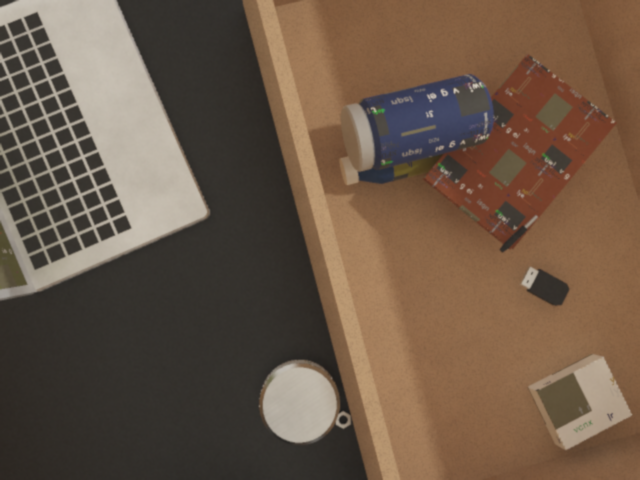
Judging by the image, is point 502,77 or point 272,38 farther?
point 502,77

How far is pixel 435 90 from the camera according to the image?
546mm

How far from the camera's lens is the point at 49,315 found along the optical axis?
632 mm

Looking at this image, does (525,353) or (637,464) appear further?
(525,353)

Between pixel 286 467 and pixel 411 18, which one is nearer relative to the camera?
pixel 286 467

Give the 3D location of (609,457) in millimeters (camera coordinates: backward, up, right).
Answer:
(-615, -231, 307)

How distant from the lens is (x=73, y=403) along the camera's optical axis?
24.69 inches

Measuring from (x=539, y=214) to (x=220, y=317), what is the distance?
35.8 cm

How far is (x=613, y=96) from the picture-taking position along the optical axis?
673 millimetres

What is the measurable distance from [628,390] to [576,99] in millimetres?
333

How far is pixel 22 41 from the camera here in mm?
638

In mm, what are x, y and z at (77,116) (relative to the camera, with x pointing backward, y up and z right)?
(-636, 135, -266)

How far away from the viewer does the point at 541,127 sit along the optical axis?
1.993 feet

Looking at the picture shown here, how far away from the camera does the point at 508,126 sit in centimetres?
60.9

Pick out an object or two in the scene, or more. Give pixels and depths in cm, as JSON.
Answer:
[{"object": "can", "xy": [299, 402], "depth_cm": 60.6}, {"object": "box", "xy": [579, 401], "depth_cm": 63.0}]

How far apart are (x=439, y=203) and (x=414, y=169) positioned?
6.1cm

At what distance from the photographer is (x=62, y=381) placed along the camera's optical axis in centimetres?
62.8

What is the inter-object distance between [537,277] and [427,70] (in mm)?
268
